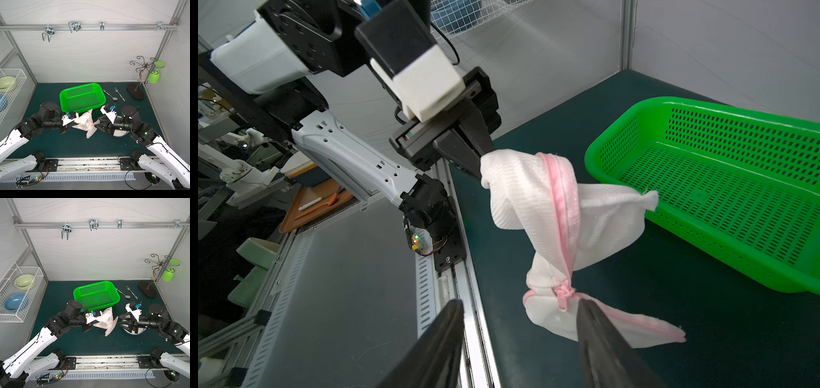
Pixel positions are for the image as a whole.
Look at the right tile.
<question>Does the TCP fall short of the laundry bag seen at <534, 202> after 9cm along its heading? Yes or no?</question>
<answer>No</answer>
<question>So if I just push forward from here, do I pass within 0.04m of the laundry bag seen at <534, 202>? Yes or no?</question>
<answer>Yes</answer>
